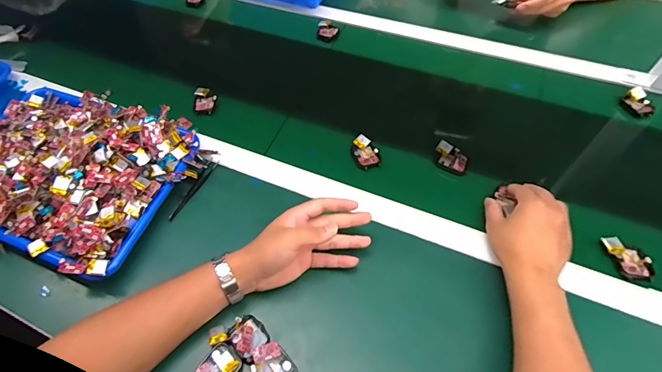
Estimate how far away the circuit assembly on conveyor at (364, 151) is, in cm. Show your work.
Edges: (354, 138), (378, 166)
Actual span across the view ≈ 5.6 cm
Apparent span = sqrt((378 - 354)^2 + (166 - 138)^2) = 37 px
Focal length ≈ 410 px
Distance from the camera = focal length * actual span / apparent span = 410 * 5.6 / 37 = 62.1 cm
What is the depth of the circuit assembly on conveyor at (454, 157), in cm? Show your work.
Edges: (435, 149), (466, 168)
Actual span across the view ≈ 5.5 cm
Apparent span = sqrt((466 - 435)^2 + (168 - 149)^2) = 36 px
Distance from the camera = focal length * actual span / apparent span = 410 * 5.5 / 36 = 62.6 cm
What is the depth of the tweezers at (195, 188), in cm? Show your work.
Edges: (214, 163), (169, 221)
Actual span across the view ≈ 10.8 cm
Apparent span = sqrt((214 - 169)^2 + (221 - 163)^2) = 73 px
Distance from the camera = focal length * actual span / apparent span = 410 * 10.8 / 73 = 60.7 cm
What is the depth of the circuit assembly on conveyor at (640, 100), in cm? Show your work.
Edges: (628, 90), (652, 114)
Actual span across the view ≈ 5.7 cm
Apparent span = sqrt((652 - 628)^2 + (114 - 90)^2) = 34 px
Distance from the camera = focal length * actual span / apparent span = 410 * 5.7 / 34 = 68.7 cm
